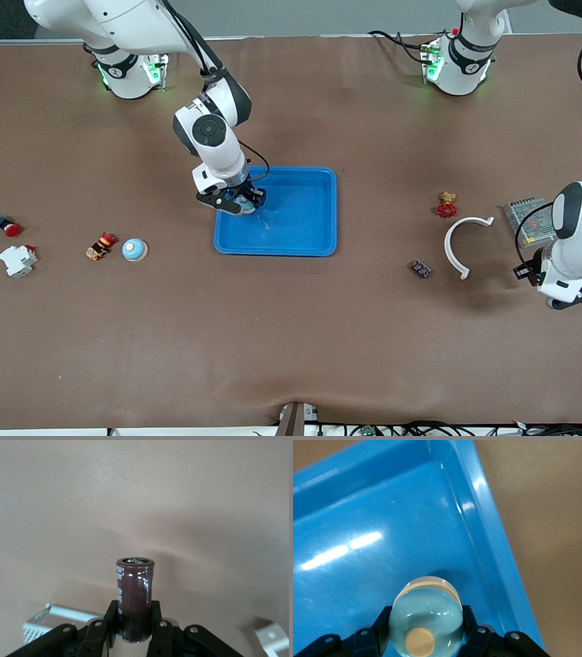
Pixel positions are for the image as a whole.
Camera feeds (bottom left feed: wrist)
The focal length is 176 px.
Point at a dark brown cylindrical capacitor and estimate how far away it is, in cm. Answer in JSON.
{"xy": [134, 598], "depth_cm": 12.5}
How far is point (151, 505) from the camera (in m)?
0.190
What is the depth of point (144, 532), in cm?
19.8
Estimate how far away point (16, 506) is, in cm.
22.4
